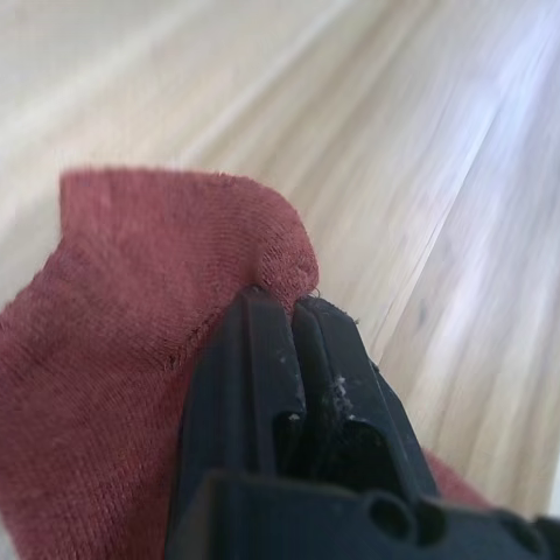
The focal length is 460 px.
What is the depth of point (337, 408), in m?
0.063
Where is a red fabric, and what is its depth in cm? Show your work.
Pixel: (64, 393)
Endpoints: (8, 527), (210, 175)
Span in the image = √((210 - 8)² + (527 - 175)²) = 406 px
Actual span ≈ 8.1 cm
Distance from the camera = focal length · actual span / span in the image = 460 · 8.1 / 406 = 9.2 cm
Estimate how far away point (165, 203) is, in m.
0.107
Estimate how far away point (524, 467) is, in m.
0.125
